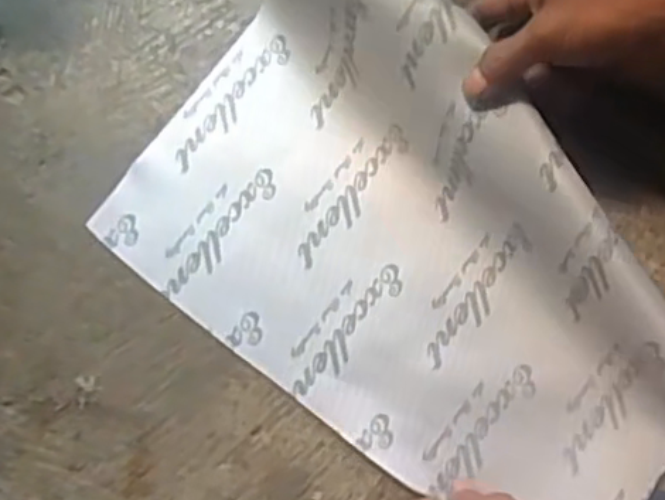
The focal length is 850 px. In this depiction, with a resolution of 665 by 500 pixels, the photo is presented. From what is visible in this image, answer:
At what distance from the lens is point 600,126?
557 millimetres

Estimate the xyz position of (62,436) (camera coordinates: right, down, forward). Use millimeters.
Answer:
(-173, 121, 595)

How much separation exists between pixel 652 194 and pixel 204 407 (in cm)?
33.0

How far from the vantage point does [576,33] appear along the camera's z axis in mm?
452

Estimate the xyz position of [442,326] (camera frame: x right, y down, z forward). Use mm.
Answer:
(73, 50, 564)

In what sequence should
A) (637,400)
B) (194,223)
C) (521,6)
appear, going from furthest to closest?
1. (194,223)
2. (637,400)
3. (521,6)

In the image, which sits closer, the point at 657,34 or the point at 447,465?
the point at 657,34

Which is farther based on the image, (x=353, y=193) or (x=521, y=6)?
(x=353, y=193)

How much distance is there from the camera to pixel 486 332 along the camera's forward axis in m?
0.560

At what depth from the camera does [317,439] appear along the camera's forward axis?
56.7 cm

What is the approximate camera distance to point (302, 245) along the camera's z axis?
0.584 meters

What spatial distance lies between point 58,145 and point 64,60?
0.063m

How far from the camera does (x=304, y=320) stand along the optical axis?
1.897 ft

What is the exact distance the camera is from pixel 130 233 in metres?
0.599

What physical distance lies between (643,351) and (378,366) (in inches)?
6.66

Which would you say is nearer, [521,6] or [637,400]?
[521,6]

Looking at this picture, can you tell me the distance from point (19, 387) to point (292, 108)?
0.258 meters

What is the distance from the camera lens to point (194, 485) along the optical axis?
57.9cm

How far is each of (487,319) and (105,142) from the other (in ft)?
0.955

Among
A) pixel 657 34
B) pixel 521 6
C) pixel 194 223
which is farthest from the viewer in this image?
pixel 194 223

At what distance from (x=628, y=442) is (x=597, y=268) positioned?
0.119 metres

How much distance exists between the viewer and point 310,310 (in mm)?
578

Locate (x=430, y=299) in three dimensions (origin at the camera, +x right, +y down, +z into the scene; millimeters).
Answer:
(66, 33, 568)
